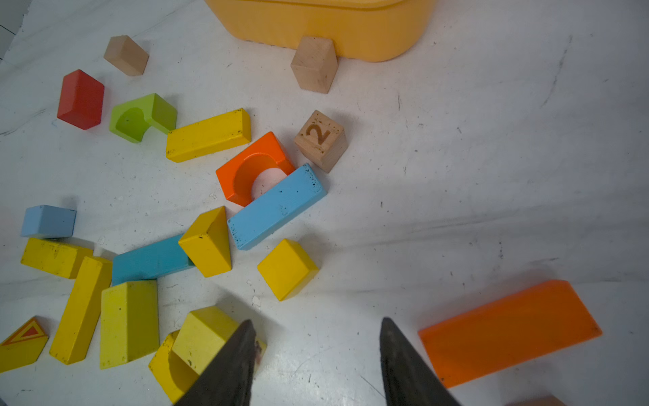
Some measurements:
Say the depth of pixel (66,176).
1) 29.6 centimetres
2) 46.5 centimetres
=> 1)
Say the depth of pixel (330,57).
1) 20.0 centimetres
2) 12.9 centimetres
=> 1)
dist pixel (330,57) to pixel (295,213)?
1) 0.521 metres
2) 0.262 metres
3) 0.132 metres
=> 3)
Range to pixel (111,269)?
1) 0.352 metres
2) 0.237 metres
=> 2)
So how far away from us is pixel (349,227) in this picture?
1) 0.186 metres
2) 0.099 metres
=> 1)
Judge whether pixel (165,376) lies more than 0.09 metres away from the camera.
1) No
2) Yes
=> 2)
